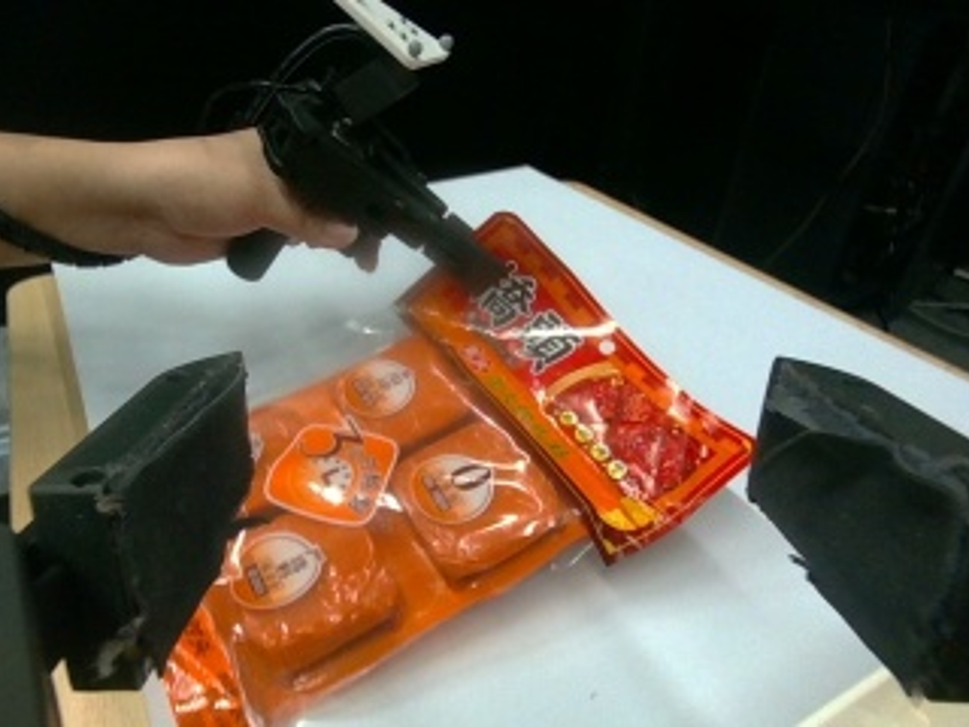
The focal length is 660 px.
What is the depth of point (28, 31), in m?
1.002
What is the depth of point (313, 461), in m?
0.304
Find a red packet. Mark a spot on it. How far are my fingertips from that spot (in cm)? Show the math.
Where the fingertips would meet: pixel (486, 401), depth ≈ 11.2 cm
Red packet: pixel (643, 449), depth ≈ 29.8 cm
Ahead = object depth - fingertip depth = 29.8 - 11.2 = 18.6 cm
Right of the fingertips ≈ 8.6 cm
Down from the fingertips ≈ 3.3 cm
Distance = √(ahead² + right² + down²) = √(18.6² + 8.6² + 3.3²) = 20.8 cm
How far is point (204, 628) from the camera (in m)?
0.252
